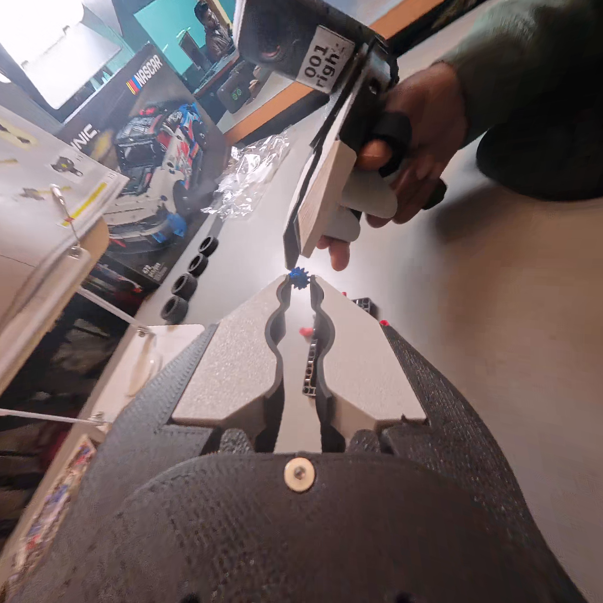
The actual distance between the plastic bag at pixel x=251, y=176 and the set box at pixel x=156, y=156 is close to 0.190 meters.
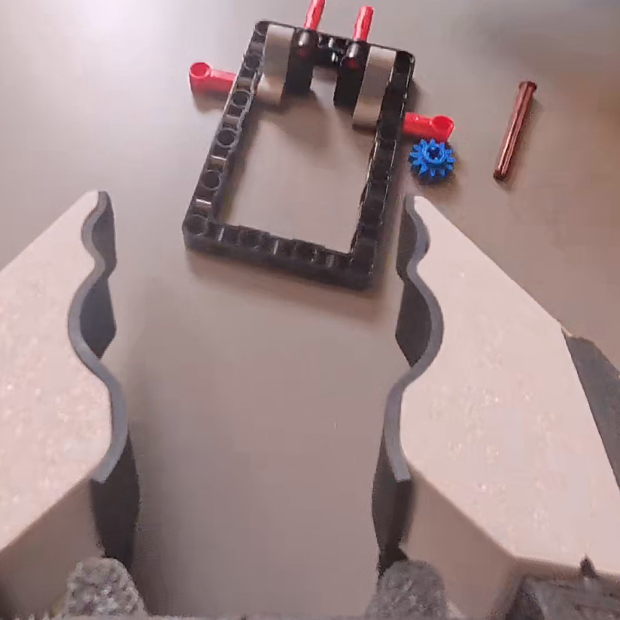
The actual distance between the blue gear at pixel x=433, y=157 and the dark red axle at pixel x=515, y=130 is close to 0.030 meters.
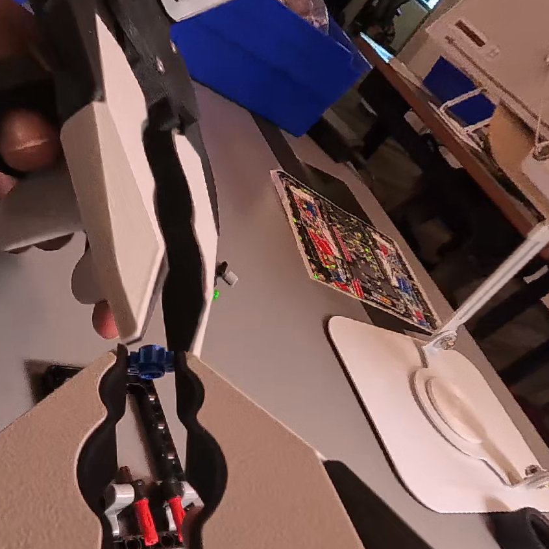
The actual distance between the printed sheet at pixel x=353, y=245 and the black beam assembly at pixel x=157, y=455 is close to 0.412 meters.
